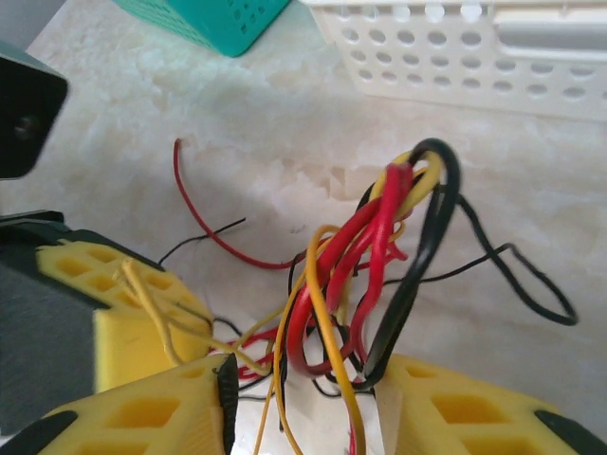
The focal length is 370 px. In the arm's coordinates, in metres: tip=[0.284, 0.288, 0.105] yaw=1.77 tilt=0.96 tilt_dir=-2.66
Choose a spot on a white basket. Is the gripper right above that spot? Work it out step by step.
White basket: at (519, 56)
Where the gripper would land: (382, 390)
Error right in the image ~ 0.081 m
Error up in the image ~ 0.125 m
Image right, in the arm's axes = (cos(yaw), sin(yaw)) = (cos(1.77), sin(1.77)) = (-0.198, 0.980)
Image up, in the arm's axes = (-sin(yaw), cos(yaw)) = (-0.980, -0.198)
Move = error right * image right + error up * image up = 0.081 * (-0.198, 0.980) + 0.125 * (-0.980, -0.198) = (-0.139, 0.055) m
Target = tip + move = (0.284, 0.288) + (-0.139, 0.055) = (0.145, 0.343) m
Length of the move = sqrt((-0.139)**2 + 0.055**2) = 0.149 m
Lined up (within 0.02 m)? 0.149 >= 0.02, so no
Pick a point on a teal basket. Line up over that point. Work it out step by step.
Teal basket: at (226, 26)
Where the gripper would land: (382, 390)
Error right in the image ~ -0.081 m
Error up in the image ~ 0.246 m
Image right, in the arm's axes = (cos(yaw), sin(yaw)) = (cos(1.77), sin(1.77)) = (-0.198, 0.980)
Image up, in the arm's axes = (-sin(yaw), cos(yaw)) = (-0.980, -0.198)
Move = error right * image right + error up * image up = -0.081 * (-0.198, 0.980) + 0.246 * (-0.980, -0.198) = (-0.225, -0.128) m
Target = tip + move = (0.284, 0.288) + (-0.225, -0.128) = (0.059, 0.160) m
Length of the move = sqrt((-0.225)**2 + (-0.128)**2) = 0.259 m
Already lined up (within 0.02 m)? 0.259 >= 0.02, so no
